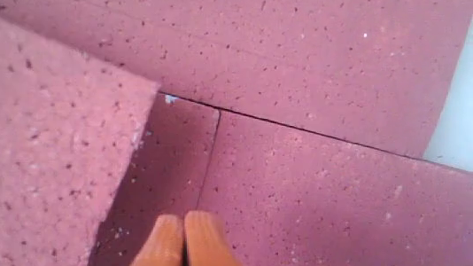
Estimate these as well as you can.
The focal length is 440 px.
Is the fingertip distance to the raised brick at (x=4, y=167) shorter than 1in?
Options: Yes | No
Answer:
No
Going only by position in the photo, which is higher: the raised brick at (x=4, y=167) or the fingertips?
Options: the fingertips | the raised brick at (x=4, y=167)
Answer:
the raised brick at (x=4, y=167)
